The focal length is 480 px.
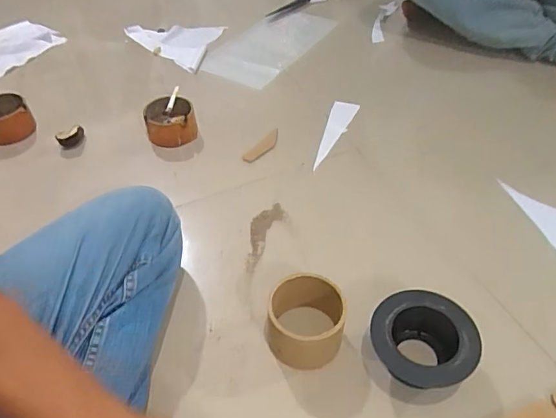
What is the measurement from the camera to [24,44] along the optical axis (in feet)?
3.52

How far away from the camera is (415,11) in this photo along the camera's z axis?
1.07m

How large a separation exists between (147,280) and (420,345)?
1.025ft

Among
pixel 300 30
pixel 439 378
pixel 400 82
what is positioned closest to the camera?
pixel 439 378

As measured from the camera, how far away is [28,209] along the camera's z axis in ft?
2.37

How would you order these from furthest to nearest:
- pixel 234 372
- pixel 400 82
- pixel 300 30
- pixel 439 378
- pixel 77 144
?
pixel 300 30, pixel 400 82, pixel 77 144, pixel 234 372, pixel 439 378

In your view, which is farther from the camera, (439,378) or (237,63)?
(237,63)

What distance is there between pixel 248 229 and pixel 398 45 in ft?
2.04

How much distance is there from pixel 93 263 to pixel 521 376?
1.521 ft

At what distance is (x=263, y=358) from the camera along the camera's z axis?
0.55 m

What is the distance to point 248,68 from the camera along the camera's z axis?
3.211 feet

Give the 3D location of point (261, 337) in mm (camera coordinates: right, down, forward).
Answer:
(-19, 149, 560)

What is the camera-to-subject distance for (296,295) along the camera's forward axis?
55.9 centimetres

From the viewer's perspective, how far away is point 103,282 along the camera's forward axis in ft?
1.57

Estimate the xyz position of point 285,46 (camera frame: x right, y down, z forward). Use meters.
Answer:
(0.017, -0.349, 1.044)

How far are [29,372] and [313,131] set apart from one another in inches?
23.72

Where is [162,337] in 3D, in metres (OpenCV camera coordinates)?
(-0.134, 0.149, 0.559)

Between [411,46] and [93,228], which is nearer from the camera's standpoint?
[93,228]

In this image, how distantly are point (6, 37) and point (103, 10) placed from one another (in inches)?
13.48

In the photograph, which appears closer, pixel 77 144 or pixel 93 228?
pixel 93 228

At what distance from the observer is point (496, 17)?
96.2 cm

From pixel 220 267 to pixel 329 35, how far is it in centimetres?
65.9

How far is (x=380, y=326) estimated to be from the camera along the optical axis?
0.51 metres
